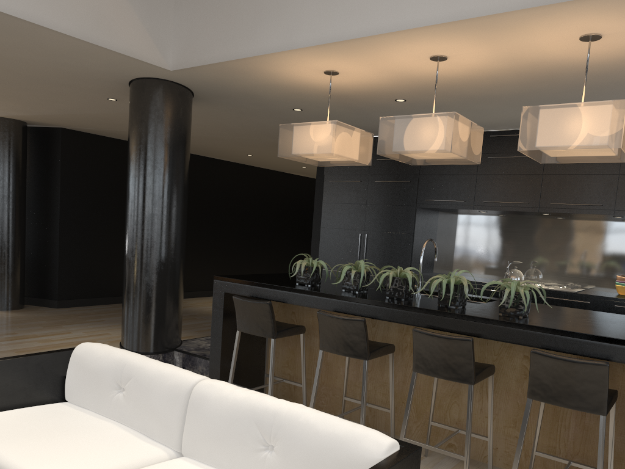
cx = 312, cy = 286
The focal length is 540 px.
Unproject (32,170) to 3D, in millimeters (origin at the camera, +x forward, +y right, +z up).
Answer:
(8220, -4269, 1770)

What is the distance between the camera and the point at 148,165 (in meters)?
4.91

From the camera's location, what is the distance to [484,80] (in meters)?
4.18

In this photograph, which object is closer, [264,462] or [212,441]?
[264,462]

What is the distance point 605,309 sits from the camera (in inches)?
214

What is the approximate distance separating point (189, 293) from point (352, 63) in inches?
282

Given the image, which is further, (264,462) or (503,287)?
(503,287)

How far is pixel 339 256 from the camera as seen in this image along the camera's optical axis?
732 centimetres

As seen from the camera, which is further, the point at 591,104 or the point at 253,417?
the point at 591,104

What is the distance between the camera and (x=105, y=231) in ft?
28.9

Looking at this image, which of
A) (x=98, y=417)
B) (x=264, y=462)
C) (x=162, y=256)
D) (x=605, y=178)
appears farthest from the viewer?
(x=605, y=178)

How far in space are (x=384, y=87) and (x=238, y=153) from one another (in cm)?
541

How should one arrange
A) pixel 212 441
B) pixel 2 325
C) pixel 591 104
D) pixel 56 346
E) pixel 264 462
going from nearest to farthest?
pixel 264 462, pixel 212 441, pixel 591 104, pixel 56 346, pixel 2 325

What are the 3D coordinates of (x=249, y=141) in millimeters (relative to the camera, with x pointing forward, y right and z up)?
(8160, -948, 2182)

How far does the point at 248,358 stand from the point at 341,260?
3028 millimetres

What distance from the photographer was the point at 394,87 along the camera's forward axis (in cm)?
455

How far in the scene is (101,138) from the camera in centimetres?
857

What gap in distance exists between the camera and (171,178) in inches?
198

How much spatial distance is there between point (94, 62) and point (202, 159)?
585 centimetres

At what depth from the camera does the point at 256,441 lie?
212 centimetres

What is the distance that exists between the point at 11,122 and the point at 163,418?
692 cm

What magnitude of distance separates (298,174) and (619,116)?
10.2 meters

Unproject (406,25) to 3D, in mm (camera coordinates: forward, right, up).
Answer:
(3265, 571, 1580)
